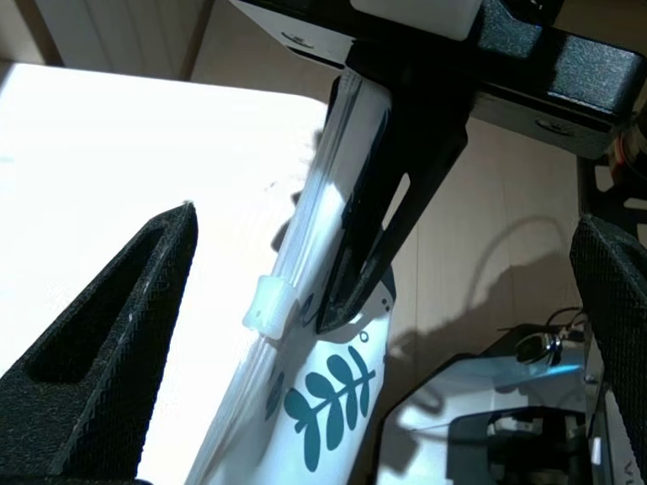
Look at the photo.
(1) Range to the surface at x=289, y=261?
Solution: 12.7cm
(2) Could you estimate how far the surface at x=606, y=0 is from the camera?
Solution: 132.2cm
(3) How far into the scene is the bag at pixel x=307, y=404, counting from the camera?
Solution: 15.4cm
(4) the white zip slider at pixel x=269, y=308 or the surface at x=601, y=186 nearer to camera
Solution: the white zip slider at pixel x=269, y=308
(5) How much farther from the camera is the surface at x=5, y=303 than the surface at x=326, y=445?
Solution: 10.7cm
(6) Let me know whether the surface at x=475, y=96 is farther from the camera than 29cm.
Solution: nope
